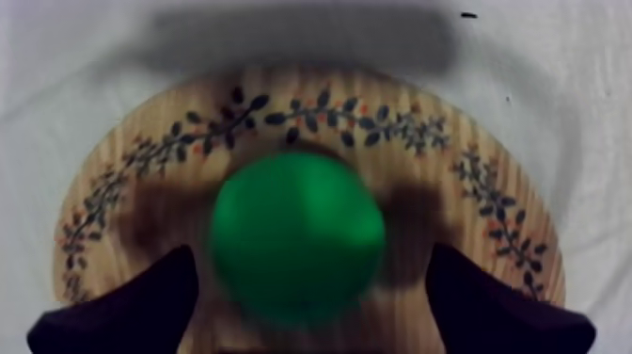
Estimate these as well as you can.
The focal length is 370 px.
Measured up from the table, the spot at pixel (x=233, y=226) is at 5.4cm.
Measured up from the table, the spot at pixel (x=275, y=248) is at 5.7cm.
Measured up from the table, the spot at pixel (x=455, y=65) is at 0.0cm.
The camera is 16.1cm above the table.
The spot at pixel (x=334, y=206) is 5.1cm above the table.
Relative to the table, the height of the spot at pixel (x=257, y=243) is 5.7cm.
